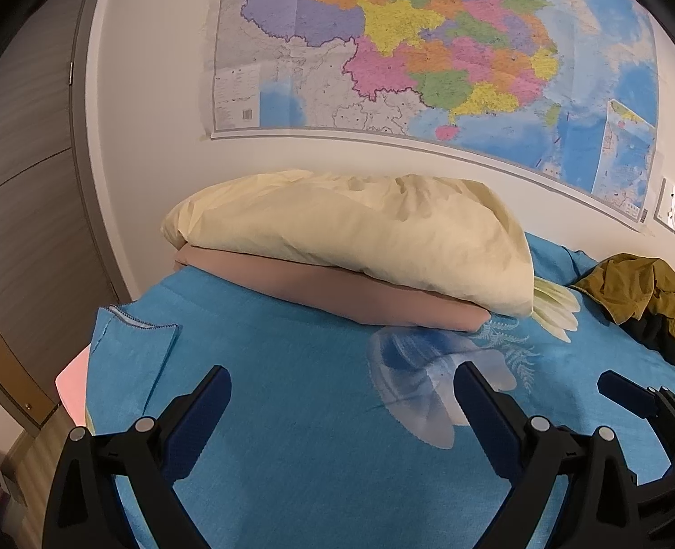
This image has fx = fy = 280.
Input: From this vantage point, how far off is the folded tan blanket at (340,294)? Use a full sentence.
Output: From the viewpoint of this photo, the folded tan blanket at (340,294) is 285mm away.
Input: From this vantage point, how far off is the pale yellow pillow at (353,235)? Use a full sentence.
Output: From the viewpoint of this photo, the pale yellow pillow at (353,235) is 278mm away.
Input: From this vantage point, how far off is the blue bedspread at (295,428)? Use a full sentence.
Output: From the viewpoint of this photo, the blue bedspread at (295,428) is 183mm away.
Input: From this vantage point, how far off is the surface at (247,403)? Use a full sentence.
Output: From the viewpoint of this photo, the surface at (247,403) is 199mm away.
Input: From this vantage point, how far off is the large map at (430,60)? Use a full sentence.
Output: From the viewpoint of this photo, the large map at (430,60) is 313mm away.
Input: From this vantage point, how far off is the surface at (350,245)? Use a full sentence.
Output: From the viewpoint of this photo, the surface at (350,245) is 277mm away.
